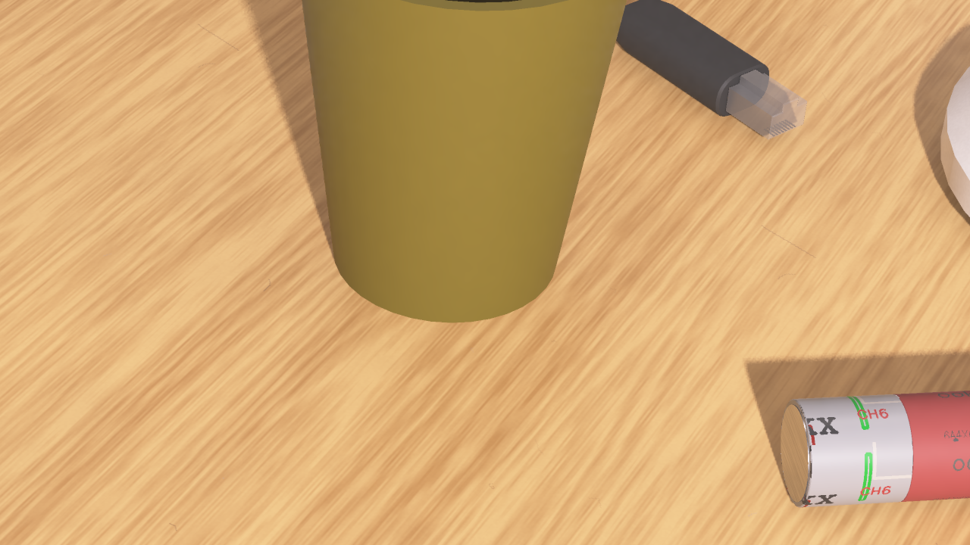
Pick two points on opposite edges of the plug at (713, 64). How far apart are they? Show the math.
Physical size ~ 1.7 cm
Opposite edges: (692, 97), (728, 42)
Apparent size = sqrt((728 - 692)**2 + (97 - 42)**2) = 66 px
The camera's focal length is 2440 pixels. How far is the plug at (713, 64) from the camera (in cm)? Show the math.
Depth = focal length * physical size / apparent size = 2440 * 1.7 / 66 = 62.8 cm
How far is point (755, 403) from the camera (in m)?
0.498
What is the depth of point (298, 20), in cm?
60.5
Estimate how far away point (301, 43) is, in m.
0.596
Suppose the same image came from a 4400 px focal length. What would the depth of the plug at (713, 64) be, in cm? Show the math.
Depth = focal length * physical size / apparent size = 4400 * 1.7 / 66 = 113.3 cm
